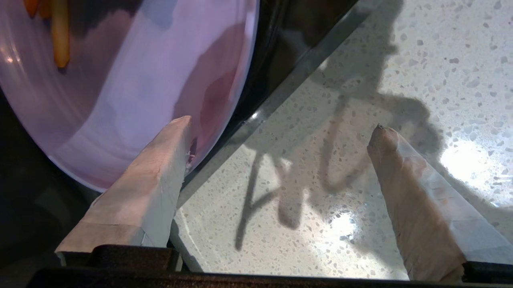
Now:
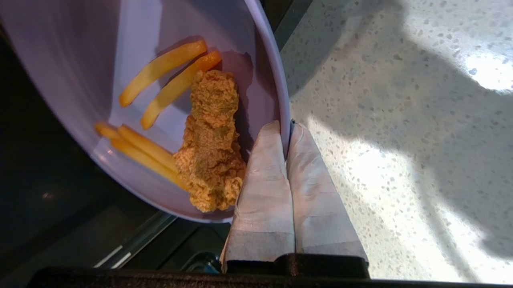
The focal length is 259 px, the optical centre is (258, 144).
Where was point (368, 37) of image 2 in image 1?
[366, 118]
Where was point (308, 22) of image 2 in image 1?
[306, 89]
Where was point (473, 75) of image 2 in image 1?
[472, 180]
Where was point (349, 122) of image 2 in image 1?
[333, 201]
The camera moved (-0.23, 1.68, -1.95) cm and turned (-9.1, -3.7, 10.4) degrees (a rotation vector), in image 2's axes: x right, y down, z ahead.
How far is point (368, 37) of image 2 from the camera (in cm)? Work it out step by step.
In image 1: (366, 118)
Lens distortion: small
Corrected for the turn = (366, 118) rotated by (9.1, 3.7, -10.4) degrees = (380, 52)
Shift in y = 52 - 37 = 15 px
Pixels from centre = 52 - 144 = -92 px
Depth = (focal length · move down - pixels from centre · move ahead) / shift = (259 · 1.68 - (-92) · (-1.95)) / 15 = (435.12 - 179.4) / 15 = 255.72 / 15 = 17.0 cm
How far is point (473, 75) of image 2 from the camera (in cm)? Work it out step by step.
In image 1: (472, 180)
Lens distortion: small
Corrected for the turn = (472, 180) rotated by (9.1, 3.7, -10.4) degrees = (502, 97)
Shift in x = 502 - 473 = 29 px
Pixels from centre = 502 - 258 = 244 px
Depth = (focal length · move right - pixels from centre · move ahead) / shift = (259 · (-0.23) - 244 · (-1.95)) / 29 = (-59.57 - (-475.8)) / 29 = 416.23 / 29 = 14.4 cm
